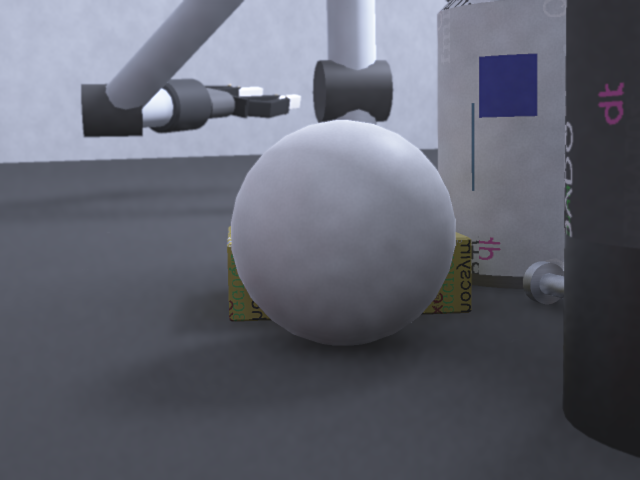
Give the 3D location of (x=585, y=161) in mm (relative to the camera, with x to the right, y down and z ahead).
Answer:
(53, -16, 181)

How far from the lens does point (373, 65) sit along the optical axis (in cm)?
79.4

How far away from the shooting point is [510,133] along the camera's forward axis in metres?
0.354

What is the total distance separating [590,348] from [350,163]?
87mm

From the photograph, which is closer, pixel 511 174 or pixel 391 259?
pixel 391 259

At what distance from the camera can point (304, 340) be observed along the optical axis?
0.279 metres

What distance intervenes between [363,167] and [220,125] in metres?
4.020

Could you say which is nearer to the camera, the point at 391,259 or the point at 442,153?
the point at 391,259

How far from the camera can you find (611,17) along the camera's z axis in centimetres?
17.0

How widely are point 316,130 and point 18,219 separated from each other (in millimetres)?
565

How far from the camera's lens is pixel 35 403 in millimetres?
216

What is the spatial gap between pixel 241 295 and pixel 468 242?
0.264ft

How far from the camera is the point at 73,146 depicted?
3673mm

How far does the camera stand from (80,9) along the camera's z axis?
365.6 centimetres

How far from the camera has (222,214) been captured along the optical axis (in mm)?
772

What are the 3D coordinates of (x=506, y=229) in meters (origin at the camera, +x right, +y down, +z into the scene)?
(0.074, -0.004, 0.358)
